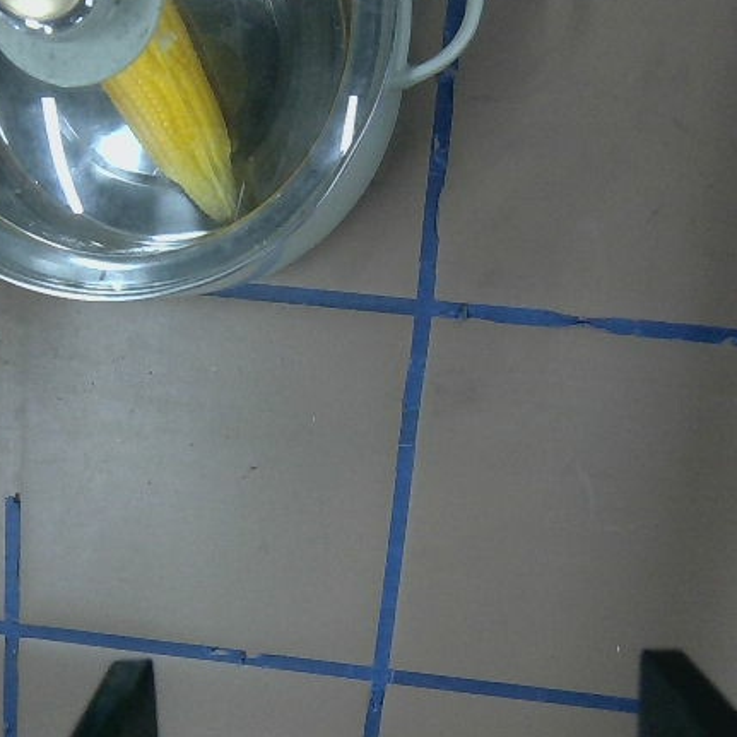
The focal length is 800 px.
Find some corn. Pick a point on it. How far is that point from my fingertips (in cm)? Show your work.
Where the fingertips would meet: at (392, 671), depth ≈ 16.0 cm
Corn: at (165, 98), depth ≈ 35.7 cm
Ahead = object depth − fingertip depth = 35.7 − 16.0 = 19.7 cm
Right of the fingertips ≈ -8.7 cm
Down from the fingertips ≈ -18.6 cm
Distance = √(ahead² + right² + down²) = √(19.7² + (-8.7)² + (-18.6)²) = 28.5 cm
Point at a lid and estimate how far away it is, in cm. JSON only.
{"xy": [93, 163], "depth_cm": 41.7}
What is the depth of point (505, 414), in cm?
47.6
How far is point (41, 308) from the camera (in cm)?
48.5
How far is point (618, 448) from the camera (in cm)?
47.4
